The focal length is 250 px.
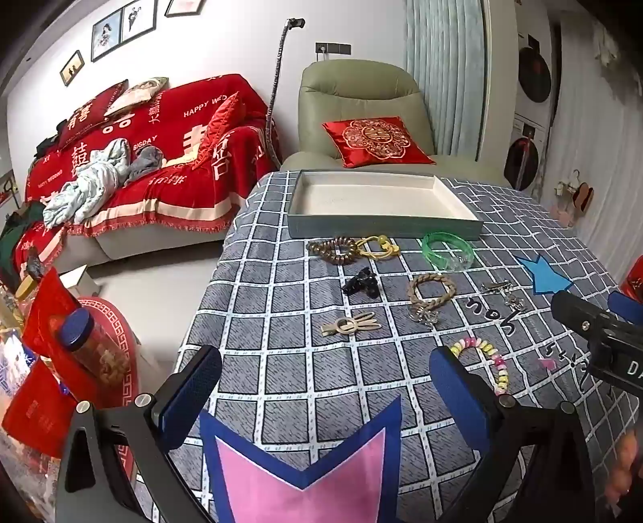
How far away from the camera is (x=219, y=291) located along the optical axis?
0.253 metres

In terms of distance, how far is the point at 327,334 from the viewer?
21.4 cm

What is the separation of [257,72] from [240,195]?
1110mm

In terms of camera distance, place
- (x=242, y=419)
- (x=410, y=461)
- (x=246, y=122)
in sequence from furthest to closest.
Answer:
(x=246, y=122), (x=242, y=419), (x=410, y=461)

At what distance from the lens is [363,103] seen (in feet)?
3.851

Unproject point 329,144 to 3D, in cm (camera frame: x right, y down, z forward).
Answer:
(3.9, -59.5, 116.5)

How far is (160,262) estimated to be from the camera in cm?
122.7

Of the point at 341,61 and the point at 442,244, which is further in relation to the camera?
the point at 341,61

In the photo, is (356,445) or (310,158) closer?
(356,445)

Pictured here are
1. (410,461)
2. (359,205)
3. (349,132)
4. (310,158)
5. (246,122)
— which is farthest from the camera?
(246,122)

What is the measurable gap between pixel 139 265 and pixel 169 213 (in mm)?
568

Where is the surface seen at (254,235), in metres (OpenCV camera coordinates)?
(-0.094, -0.037, 0.341)

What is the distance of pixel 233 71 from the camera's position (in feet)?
4.181

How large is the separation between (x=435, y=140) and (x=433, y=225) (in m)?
1.341

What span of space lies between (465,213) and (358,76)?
4.019 ft

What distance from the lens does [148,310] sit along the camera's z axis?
0.970 meters

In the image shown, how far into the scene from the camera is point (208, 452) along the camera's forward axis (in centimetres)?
12.6

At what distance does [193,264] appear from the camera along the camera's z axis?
3.963 ft

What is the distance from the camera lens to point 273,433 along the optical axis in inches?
5.63

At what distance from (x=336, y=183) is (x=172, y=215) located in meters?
0.808

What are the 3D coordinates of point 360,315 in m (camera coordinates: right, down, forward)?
(0.037, 0.051, 0.228)

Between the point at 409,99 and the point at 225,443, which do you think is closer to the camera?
the point at 225,443

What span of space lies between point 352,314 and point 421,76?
5.822 ft
